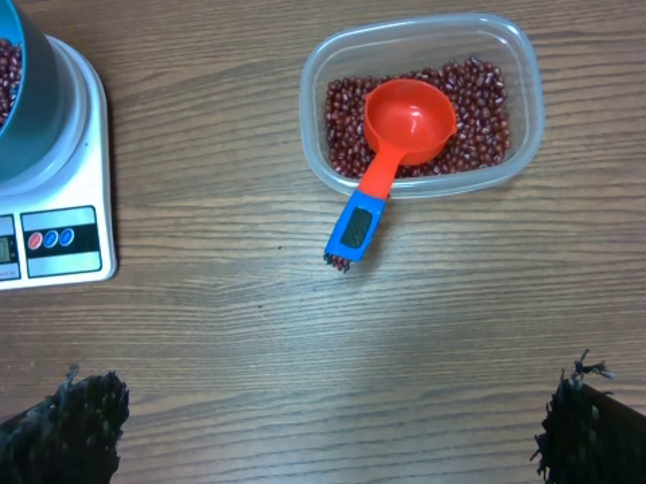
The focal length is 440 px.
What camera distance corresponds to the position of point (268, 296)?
36.5 centimetres

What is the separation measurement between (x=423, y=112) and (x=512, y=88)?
0.210 feet

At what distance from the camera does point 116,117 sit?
1.304 ft

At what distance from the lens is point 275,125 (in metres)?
0.377

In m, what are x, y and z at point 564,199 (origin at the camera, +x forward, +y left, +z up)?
(0.339, -0.193, 0.034)

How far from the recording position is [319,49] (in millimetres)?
297

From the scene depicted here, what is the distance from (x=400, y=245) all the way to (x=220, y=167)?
16.8 centimetres

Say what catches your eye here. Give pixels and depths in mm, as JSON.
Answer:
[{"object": "scoop", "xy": [411, 121], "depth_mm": 330}]

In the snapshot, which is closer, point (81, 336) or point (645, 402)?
point (645, 402)

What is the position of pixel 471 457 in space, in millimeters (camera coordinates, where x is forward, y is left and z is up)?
(331, -115, -167)

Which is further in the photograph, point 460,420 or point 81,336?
point 81,336

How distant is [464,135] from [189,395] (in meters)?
0.303

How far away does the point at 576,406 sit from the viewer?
0.277 feet

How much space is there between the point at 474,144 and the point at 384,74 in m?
0.087

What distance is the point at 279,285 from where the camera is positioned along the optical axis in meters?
0.364

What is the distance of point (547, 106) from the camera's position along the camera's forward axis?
347 millimetres

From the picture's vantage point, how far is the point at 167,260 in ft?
1.245

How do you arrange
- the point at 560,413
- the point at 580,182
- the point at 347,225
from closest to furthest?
the point at 560,413
the point at 347,225
the point at 580,182
